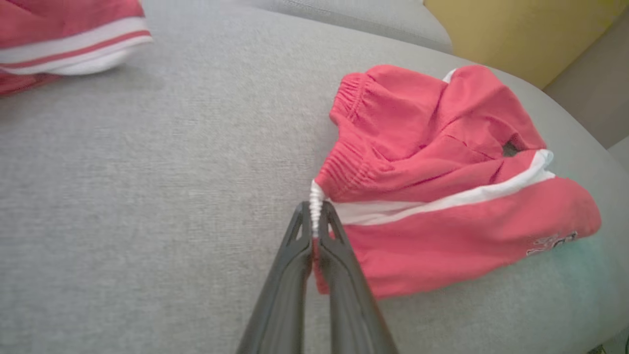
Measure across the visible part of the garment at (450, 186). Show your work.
True size ≈ 17.5 cm
Edge pixels: (407, 70), (483, 274)
Size in the image = √((483 - 407)² + (274 - 70)²) = 218 px
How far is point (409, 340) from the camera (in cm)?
14.5
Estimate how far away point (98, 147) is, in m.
0.143
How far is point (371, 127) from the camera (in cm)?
18.1
